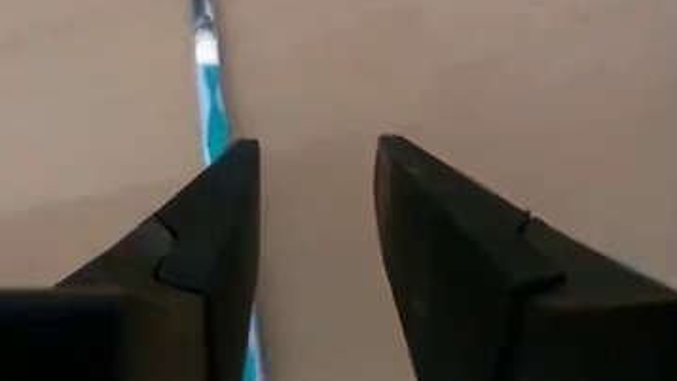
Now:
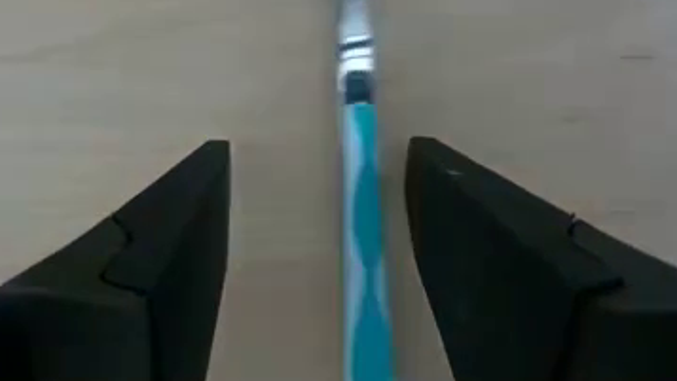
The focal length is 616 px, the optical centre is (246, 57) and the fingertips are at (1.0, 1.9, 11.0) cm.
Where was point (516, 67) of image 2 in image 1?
[327, 35]
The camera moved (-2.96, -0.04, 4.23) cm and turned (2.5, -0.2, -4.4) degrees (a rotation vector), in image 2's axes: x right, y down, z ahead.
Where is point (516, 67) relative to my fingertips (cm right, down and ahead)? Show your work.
Match in image 1: (327, 35)
Lens distortion: small
Without the rotation = (327, 35) rotated by (-2.5, 0.2, 4.4) degrees = (330, 68)
Disparity in x = 330 - 516 = -186 px
Pixels from centre = 330 - 246 = 84 px
Depth = (focal length · move right - pixels from centre · move ahead) / disparity = (616 · (-2.96) - 84 · 4.23) / (-186) = (-1823.36 - 355.32) / (-186) = -2178.68 / (-186) = 11.7 cm
Right of the camera = (x - centre x) · depth / focal length = (516 - 246) · 11.7 / 616 = 5.1 cm
Down from the camera = (y - centre y) · depth / focal length = (67 - 57) · 11.7 / 616 = 0.2 cm
From the fingertips = (right, down, depth) - fingertips = (5.1, 0.2, 11.7) - (1.0, 1.9, 11.0) = (4.1, -1.7, 0.7) cm
Between the fingers? maybe
